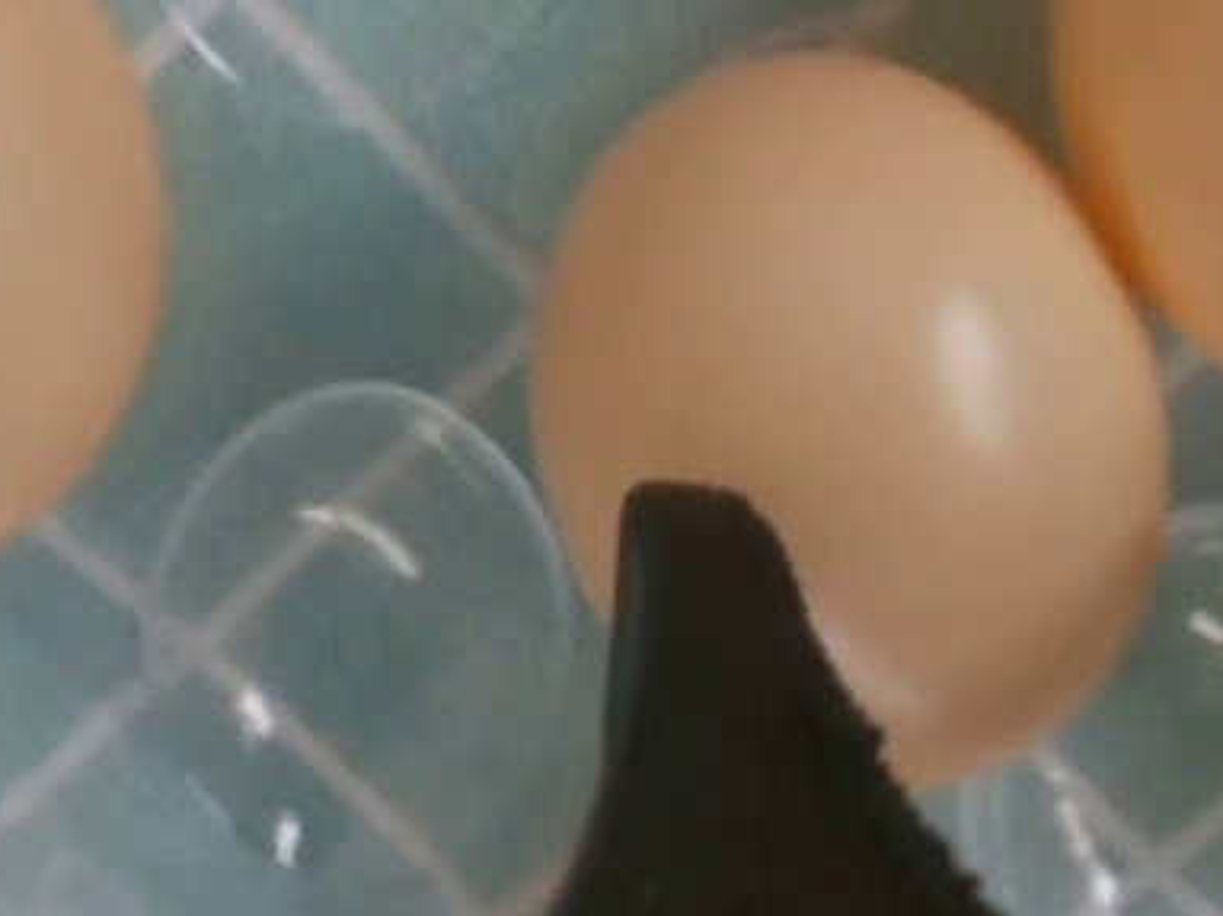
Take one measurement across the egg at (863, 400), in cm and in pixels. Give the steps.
True size ≈ 4.6 cm
Edge pixels: (566, 231), (1155, 566)
Apparent size = √((1155 − 566)² + (566 − 231)²) = 678 px
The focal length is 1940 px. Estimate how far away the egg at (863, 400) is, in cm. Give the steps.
Distance from the camera = focal length × true size / apparent size = 1940 × 4.6 / 678 = 13.2 cm
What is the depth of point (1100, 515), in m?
0.130
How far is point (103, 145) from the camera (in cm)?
13.7
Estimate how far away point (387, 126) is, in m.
0.169
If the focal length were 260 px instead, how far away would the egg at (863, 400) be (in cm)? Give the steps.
Distance from the camera = focal length × true size / apparent size = 260 × 4.6 / 678 = 1.8 cm
